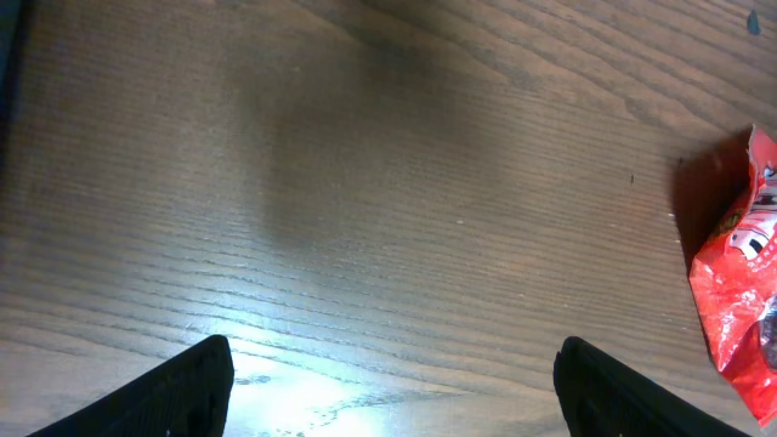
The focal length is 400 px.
**For the next grasp on the red snack packet, shift left or shift right?
(A) left (B) right**
B

**Would the red snack packet remain out ahead of the end effector after it moves 0.3 m forward?
(A) No (B) Yes**
A

